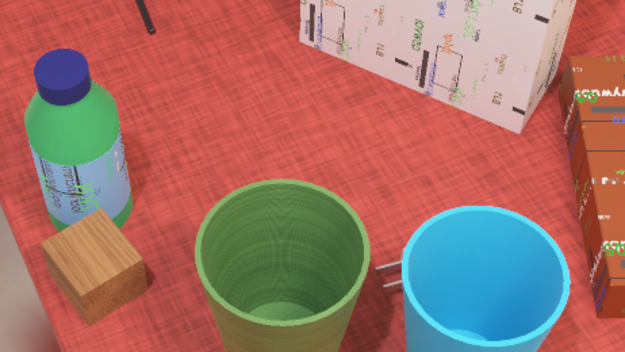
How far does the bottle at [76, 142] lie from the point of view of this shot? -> 679 mm.
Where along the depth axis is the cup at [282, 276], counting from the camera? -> 709 mm.
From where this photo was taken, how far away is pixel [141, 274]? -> 715 mm.
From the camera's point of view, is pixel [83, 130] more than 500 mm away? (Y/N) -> Y.
